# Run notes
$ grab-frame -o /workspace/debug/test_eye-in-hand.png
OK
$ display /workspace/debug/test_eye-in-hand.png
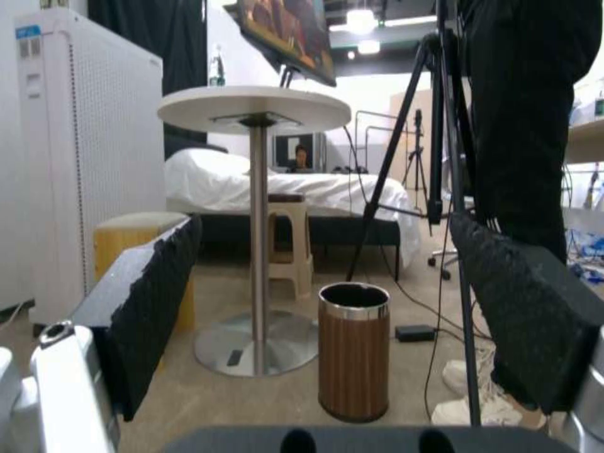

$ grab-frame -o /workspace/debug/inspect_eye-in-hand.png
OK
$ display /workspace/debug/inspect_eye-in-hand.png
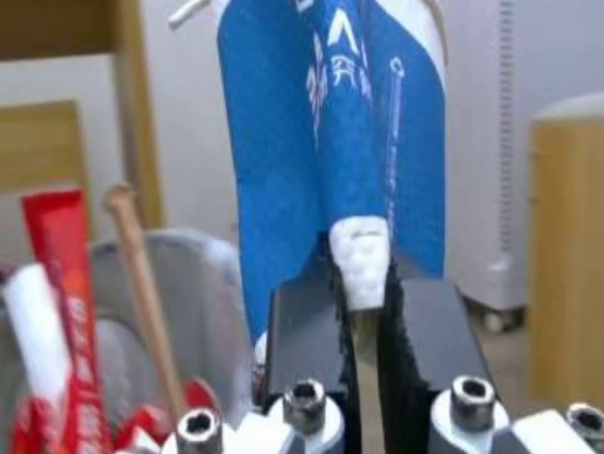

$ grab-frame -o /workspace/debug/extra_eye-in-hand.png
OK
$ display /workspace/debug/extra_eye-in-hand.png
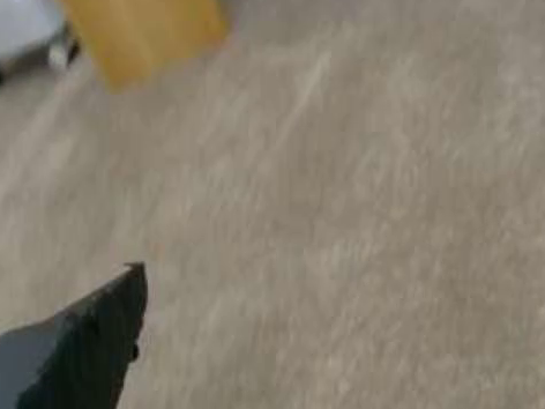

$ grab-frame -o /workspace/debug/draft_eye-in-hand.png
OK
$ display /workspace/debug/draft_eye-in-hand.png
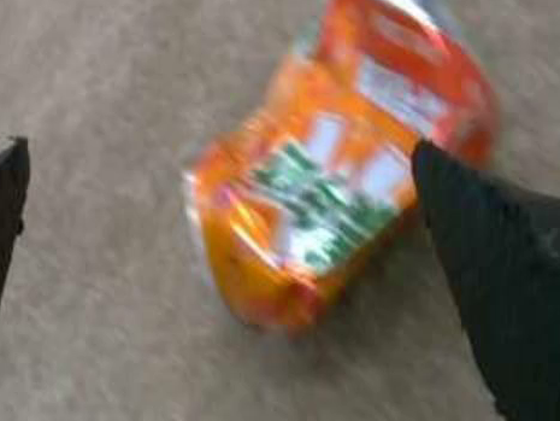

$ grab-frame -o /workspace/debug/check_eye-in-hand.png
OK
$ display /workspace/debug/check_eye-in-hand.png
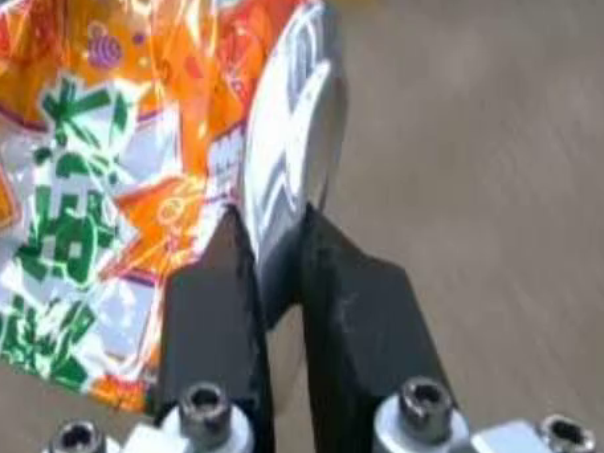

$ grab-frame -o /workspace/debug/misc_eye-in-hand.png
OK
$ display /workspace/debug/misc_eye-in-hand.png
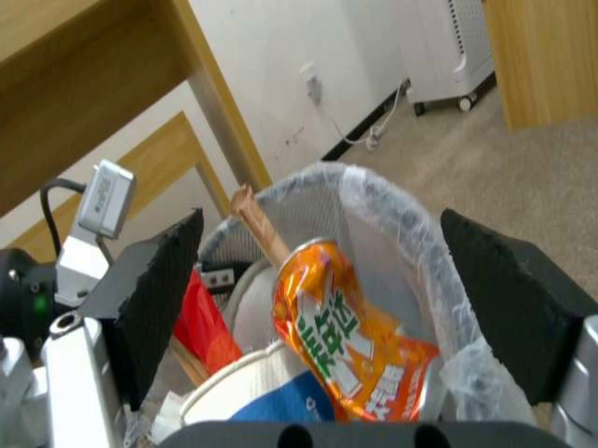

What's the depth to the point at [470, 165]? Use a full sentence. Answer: Measured from the camera, the point at [470, 165] is 877 mm away.
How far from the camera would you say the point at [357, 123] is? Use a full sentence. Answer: The estimated depth of the point at [357, 123] from the camera is 1635 mm.
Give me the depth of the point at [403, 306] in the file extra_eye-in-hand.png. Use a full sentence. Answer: Along the camera's viewing axis, the point at [403, 306] in the file extra_eye-in-hand.png is 424 mm out.
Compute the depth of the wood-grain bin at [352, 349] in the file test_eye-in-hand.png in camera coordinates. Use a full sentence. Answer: The wood-grain bin at [352, 349] in the file test_eye-in-hand.png has a depth from the camera of 809 mm.
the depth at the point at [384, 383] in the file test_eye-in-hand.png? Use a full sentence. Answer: The camera is separated from the point at [384, 383] in the file test_eye-in-hand.png by 850 mm.
